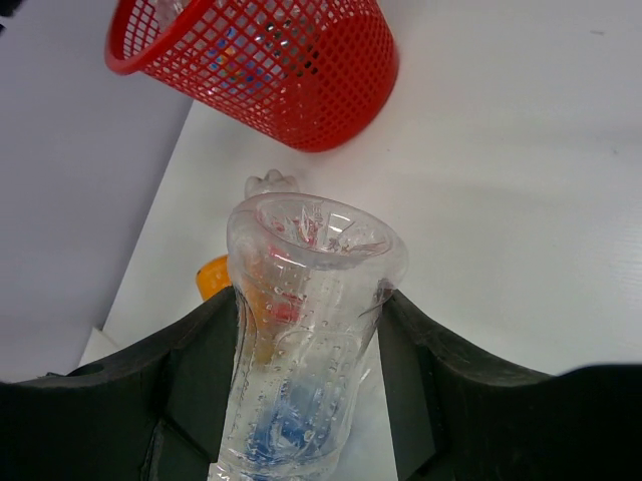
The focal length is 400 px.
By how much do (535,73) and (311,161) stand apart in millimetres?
241

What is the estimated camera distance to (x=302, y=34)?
0.320m

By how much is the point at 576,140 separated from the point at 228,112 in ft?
0.990

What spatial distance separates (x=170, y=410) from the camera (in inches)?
3.13

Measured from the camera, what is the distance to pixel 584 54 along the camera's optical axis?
305mm

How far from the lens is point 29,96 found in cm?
58.0

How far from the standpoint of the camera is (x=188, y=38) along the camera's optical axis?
289 millimetres

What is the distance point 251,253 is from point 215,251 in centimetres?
39.8

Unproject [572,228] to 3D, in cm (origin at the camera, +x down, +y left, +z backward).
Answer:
(-1.0, -17.2, -27.1)

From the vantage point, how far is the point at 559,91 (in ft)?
1.011

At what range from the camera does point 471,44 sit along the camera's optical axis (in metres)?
0.376

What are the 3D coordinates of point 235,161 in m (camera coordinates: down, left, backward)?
(-0.119, 0.128, -0.577)

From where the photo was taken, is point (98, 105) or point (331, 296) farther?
point (98, 105)

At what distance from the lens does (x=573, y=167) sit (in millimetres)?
284

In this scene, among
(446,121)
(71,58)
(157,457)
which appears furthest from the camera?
(71,58)

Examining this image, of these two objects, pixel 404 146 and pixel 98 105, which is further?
pixel 98 105

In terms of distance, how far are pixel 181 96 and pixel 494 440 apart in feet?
2.640
